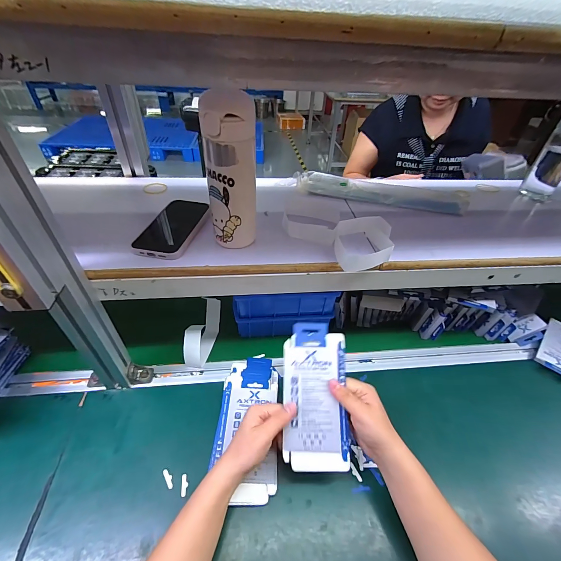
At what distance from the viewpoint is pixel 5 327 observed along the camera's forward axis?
50.3cm

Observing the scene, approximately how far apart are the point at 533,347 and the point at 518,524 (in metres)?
0.35

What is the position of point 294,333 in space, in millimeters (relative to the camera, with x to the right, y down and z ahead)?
(21, 80, 431)

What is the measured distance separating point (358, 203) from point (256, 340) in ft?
1.13

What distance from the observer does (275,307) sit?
53.7cm

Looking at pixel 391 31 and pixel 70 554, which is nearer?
pixel 391 31

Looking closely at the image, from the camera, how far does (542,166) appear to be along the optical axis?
0.58m

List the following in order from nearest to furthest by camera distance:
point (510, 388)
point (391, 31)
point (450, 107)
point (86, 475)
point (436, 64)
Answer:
point (391, 31) < point (436, 64) < point (86, 475) < point (510, 388) < point (450, 107)

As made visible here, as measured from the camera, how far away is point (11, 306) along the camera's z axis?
0.986 feet

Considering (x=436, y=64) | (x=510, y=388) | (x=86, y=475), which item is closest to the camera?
(x=436, y=64)

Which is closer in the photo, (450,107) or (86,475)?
(86,475)

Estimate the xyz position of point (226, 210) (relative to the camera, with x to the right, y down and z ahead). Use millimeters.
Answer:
(-72, -94, 384)

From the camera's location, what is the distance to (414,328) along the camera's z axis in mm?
618

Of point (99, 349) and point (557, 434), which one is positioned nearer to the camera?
point (99, 349)

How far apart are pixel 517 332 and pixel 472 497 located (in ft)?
1.18

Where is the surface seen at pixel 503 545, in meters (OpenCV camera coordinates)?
(0.290, 0.345, 0.375)

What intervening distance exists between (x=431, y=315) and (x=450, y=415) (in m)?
0.18

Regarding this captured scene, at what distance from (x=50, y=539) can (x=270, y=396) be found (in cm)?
32.5

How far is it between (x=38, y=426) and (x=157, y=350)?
15.51 inches

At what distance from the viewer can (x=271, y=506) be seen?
1.285ft

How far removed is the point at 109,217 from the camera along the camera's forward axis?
0.58m

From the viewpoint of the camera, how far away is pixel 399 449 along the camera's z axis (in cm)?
37.0

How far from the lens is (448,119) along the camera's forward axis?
0.92 metres
